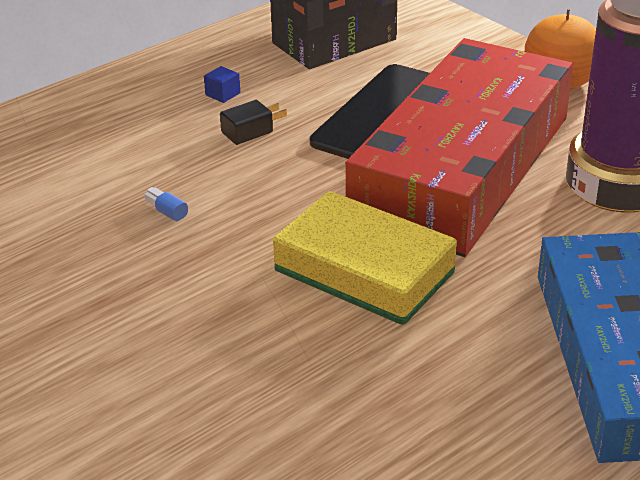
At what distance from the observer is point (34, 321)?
82.6 cm

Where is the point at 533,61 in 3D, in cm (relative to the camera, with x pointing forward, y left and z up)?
(99.5, -18.1, 15.1)

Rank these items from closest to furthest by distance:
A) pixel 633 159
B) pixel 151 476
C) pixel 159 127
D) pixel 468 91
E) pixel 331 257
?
pixel 151 476 → pixel 331 257 → pixel 633 159 → pixel 468 91 → pixel 159 127

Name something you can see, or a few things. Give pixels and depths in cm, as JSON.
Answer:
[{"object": "plug", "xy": [166, 203], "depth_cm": 91.3}, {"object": "sponge", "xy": [365, 256], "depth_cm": 82.8}]

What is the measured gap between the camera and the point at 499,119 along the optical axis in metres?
0.922

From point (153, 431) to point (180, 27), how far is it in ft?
6.983

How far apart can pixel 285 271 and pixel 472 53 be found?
0.284m

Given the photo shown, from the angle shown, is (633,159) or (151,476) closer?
(151,476)

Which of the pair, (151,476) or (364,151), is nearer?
(151,476)

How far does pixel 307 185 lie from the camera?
953 mm

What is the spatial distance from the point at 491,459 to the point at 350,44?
0.519m

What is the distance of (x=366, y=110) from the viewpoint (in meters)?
1.029

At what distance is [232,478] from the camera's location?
70.8cm

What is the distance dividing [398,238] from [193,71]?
35.4 centimetres

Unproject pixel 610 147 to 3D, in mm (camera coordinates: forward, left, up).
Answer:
(887, -219, 70)

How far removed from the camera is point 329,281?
32.87 inches

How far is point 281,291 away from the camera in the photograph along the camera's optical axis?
2.779 ft

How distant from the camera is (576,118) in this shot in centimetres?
102.7
